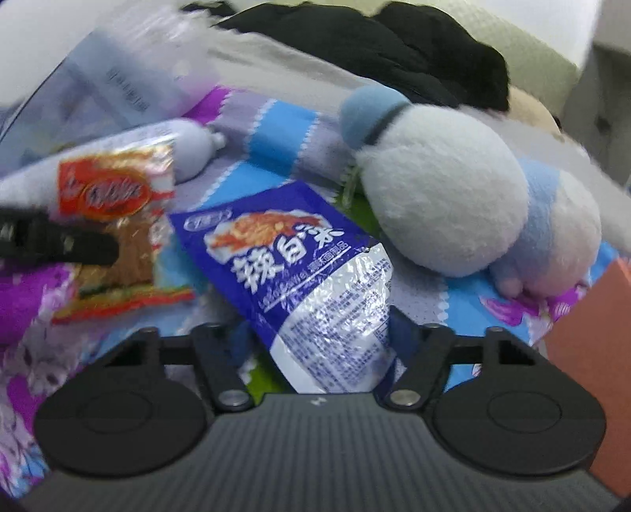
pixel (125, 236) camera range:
173 mm
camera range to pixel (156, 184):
196 mm
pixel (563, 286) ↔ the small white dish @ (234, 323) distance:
not found
